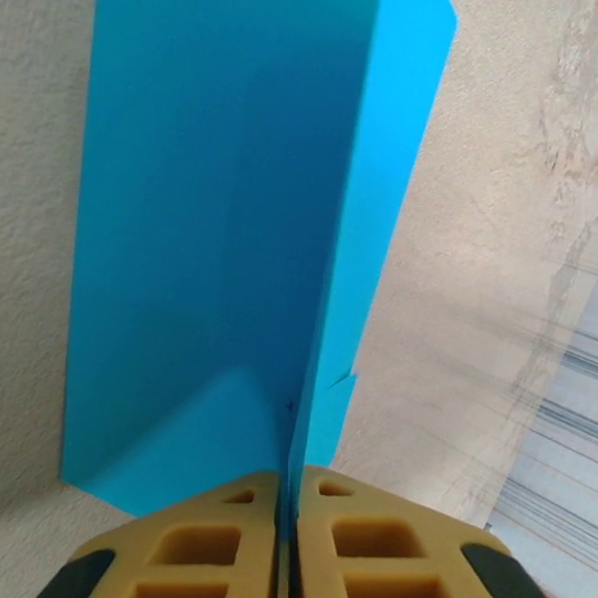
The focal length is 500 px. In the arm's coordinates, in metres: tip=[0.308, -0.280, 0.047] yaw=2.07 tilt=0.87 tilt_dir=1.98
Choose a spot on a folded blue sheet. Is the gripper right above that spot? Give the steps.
Folded blue sheet: pixel (220, 257)
Where the gripper would land: (178, 415)
Offset right in the picture ≈ -0.003 m
Offset up in the picture ≈ 0.045 m
Picture right, in the arm's axes = (cos(yaw), sin(yaw)) = (cos(2.07), sin(2.07)) = (-0.479, 0.878)
Picture up, in the arm's axes = (-sin(yaw), cos(yaw)) = (-0.878, -0.479)
Move = offset right · picture right + offset up · picture up = -0.003 · (-0.479, 0.878) + 0.045 · (-0.878, -0.479) = (-0.038, -0.024) m
Goal = tip + move = (0.308, -0.280) + (-0.038, -0.024) = (0.270, -0.304) m
Length of the move = √((-0.038)² + (-0.024)²) = 0.045 m
Lined up (within 0.02 m)? 0.045 ≥ 0.02, so no
